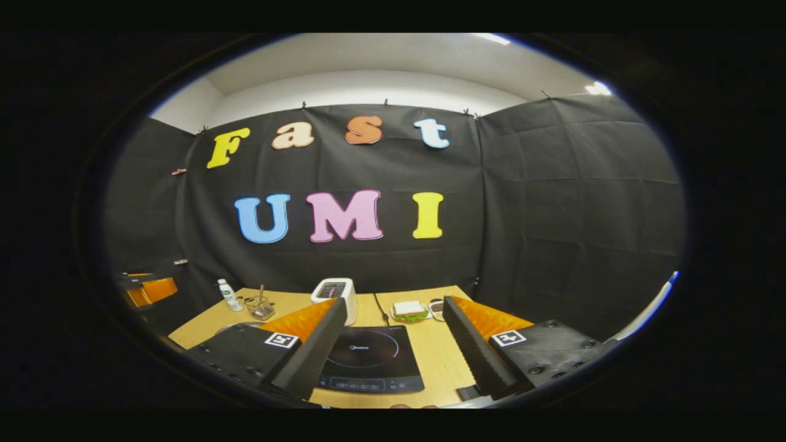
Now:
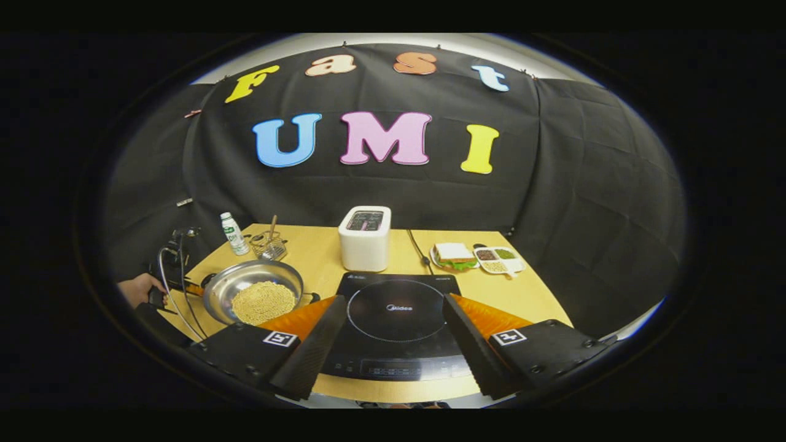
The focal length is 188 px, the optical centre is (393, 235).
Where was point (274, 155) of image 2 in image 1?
[255, 232]
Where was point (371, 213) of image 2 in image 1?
[337, 284]
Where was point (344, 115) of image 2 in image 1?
[308, 196]
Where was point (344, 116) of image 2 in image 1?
[308, 198]
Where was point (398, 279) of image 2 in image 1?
[360, 330]
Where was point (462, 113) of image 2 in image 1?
[407, 183]
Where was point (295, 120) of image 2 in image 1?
[268, 200]
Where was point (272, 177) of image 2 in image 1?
[256, 250]
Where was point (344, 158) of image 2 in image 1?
[312, 237]
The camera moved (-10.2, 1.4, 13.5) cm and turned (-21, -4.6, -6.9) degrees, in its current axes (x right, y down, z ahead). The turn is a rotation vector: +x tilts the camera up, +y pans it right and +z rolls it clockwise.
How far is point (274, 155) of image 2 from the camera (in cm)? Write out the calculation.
In image 1: (255, 232)
Lens distortion: too large to triangulate
Depth by eye: about 63.5 cm
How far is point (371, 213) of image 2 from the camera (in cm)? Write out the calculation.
In image 1: (337, 284)
Lens distortion: too large to triangulate
Depth by eye: about 54.1 cm
